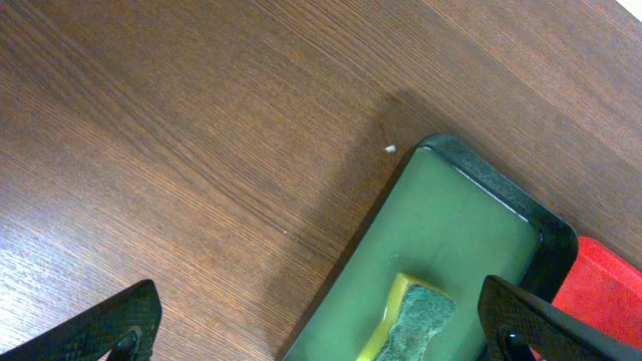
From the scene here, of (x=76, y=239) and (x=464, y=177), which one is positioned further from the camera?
(x=464, y=177)

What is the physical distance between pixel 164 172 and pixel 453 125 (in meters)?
0.278

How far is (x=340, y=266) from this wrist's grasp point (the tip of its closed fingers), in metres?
0.216

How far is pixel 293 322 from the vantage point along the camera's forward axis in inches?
11.68

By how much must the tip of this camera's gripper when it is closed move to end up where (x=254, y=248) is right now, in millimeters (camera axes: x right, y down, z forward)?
(-60, 26, 197)

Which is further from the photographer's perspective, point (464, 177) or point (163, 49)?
point (464, 177)

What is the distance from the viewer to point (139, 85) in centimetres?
28.0

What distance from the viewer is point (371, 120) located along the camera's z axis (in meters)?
0.314

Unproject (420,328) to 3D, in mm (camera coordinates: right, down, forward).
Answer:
(88, 131, 288)

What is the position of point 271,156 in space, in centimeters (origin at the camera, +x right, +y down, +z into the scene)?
(-4.6, -2.2, 29.7)

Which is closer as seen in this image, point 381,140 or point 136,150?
point 136,150

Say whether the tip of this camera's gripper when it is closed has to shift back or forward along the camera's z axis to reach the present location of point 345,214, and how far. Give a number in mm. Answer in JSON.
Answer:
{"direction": "forward", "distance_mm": 212}

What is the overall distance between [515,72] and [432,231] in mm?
191

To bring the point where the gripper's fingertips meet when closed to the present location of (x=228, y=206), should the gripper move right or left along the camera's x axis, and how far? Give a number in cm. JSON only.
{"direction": "left", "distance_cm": 8.2}

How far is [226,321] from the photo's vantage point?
0.287 metres

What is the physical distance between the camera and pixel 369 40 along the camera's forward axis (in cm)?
31.6

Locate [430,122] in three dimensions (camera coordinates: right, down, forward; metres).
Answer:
(0.109, -0.058, 0.324)

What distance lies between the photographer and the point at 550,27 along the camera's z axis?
13.77 inches

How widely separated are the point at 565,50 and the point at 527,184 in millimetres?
155

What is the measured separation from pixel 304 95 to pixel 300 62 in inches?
1.24

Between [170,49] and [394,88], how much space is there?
0.210 meters

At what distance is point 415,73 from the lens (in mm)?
323

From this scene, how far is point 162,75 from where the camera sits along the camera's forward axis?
284 millimetres

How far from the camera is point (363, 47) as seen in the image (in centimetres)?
31.5

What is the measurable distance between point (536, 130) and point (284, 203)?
10.87 inches
